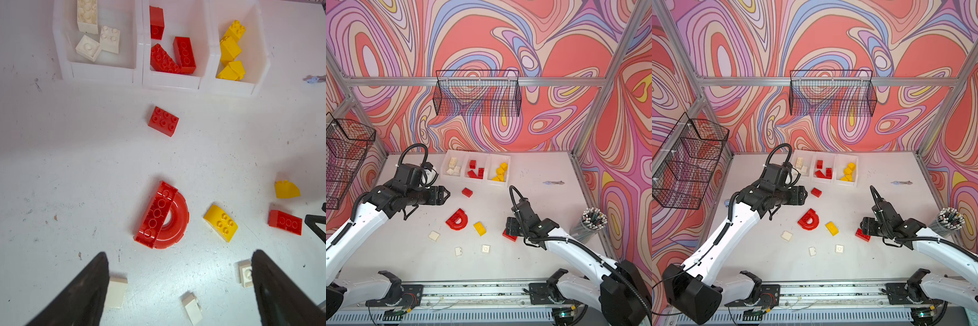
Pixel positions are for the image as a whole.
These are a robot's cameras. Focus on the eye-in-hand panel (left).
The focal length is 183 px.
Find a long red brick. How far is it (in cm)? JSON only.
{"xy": [285, 223], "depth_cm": 36.3}
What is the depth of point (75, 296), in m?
0.070
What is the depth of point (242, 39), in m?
0.406
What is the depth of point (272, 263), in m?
0.080
